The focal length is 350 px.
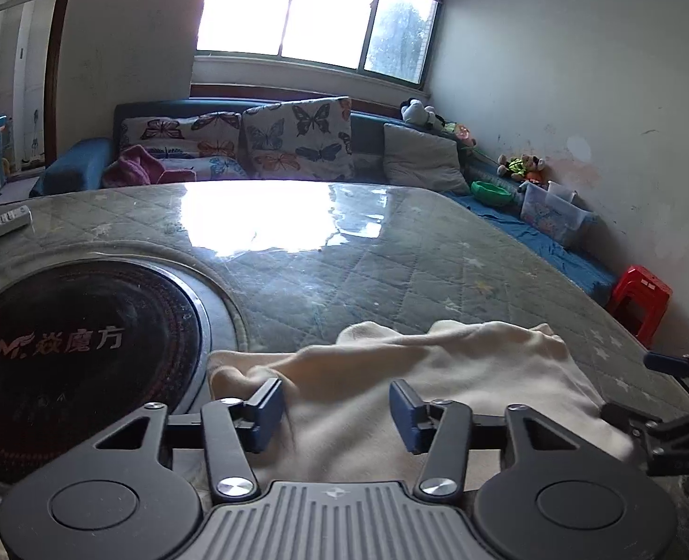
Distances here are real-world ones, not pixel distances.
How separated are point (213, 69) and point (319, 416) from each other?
2504mm

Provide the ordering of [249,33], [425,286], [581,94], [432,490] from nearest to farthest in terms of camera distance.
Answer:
[432,490]
[425,286]
[581,94]
[249,33]

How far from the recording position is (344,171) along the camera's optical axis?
184.2 centimetres

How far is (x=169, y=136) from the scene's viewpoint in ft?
4.485

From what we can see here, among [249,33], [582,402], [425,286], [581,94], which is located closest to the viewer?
[582,402]

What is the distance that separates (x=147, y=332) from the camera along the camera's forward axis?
208 mm

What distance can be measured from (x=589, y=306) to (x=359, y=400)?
1.288 feet

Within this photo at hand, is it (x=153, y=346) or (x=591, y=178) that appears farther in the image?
(x=591, y=178)

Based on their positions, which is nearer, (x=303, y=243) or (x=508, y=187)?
(x=303, y=243)

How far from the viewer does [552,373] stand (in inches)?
8.59

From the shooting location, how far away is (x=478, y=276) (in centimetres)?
37.5

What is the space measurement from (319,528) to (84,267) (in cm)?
31.2

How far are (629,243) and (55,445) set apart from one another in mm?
2227

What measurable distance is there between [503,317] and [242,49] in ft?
8.509

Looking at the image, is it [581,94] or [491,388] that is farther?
[581,94]

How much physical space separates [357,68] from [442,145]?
107.2 cm

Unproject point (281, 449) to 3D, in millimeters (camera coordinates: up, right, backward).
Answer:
(-74, -27, -138)

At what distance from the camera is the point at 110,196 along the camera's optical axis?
38.6cm

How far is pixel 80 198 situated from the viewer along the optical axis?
14.58 inches

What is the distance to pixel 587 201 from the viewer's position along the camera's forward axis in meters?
1.678

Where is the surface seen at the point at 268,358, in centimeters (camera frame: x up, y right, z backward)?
(-4.3, -4.2, -18.7)

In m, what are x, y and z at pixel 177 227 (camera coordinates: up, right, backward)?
(0.059, -0.177, -0.338)

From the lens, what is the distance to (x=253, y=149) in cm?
160.0
